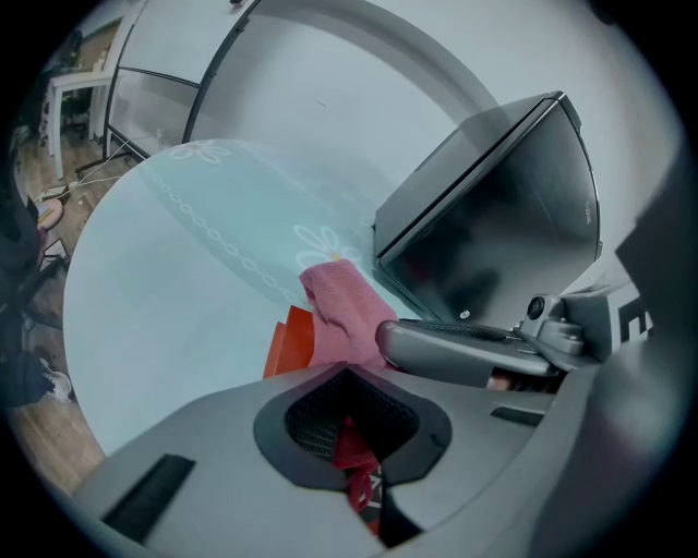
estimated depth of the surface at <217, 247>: 14.1 cm
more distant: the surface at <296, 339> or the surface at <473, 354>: the surface at <296, 339>
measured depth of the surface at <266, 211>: 22.2 cm
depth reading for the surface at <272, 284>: 16.1 cm
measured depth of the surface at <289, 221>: 24.4 cm
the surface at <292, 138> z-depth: 58.5 cm
